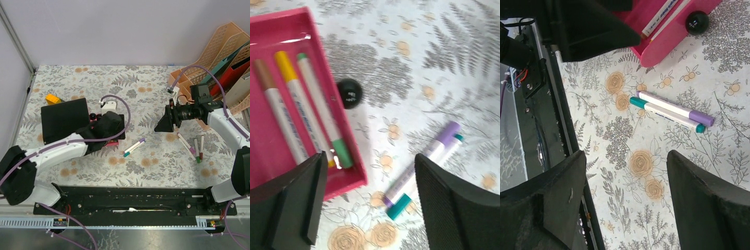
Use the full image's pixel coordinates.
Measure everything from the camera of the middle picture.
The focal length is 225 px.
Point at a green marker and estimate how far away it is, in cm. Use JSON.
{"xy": [323, 119], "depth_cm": 22.4}
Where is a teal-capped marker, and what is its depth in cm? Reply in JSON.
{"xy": [399, 206], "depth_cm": 24.3}
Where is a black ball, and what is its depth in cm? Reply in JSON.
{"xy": [349, 93], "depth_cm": 21.2}
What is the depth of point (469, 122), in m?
0.271
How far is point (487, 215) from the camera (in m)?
0.054
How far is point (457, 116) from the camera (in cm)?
26.8
